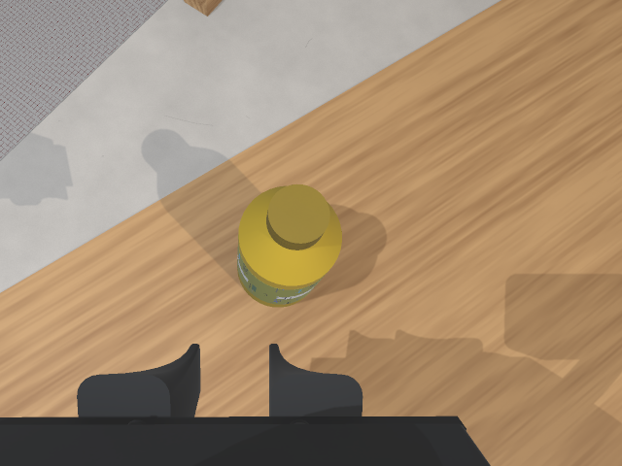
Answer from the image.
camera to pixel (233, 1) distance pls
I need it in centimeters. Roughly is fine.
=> 41 centimeters
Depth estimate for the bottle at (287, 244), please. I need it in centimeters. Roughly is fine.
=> 24 centimeters
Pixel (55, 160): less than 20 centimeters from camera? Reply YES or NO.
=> NO
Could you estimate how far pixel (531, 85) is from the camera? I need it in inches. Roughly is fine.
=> 17 inches
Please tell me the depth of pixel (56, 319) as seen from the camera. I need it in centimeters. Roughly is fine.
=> 32 centimeters
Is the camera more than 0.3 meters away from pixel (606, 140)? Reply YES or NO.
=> YES
